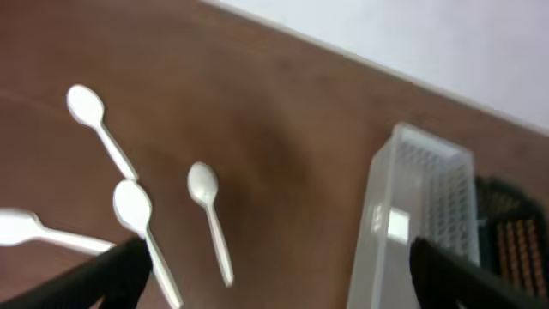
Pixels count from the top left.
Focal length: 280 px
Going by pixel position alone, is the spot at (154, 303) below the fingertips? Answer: Yes.
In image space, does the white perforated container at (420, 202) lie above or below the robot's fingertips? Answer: Above.
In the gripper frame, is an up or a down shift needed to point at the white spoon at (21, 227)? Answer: Down.
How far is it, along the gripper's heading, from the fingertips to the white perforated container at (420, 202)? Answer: 12.2 inches.
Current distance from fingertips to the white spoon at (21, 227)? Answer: 14.6 inches.
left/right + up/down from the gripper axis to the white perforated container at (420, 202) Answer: 9.5 inches to the right / 8.0 inches down.
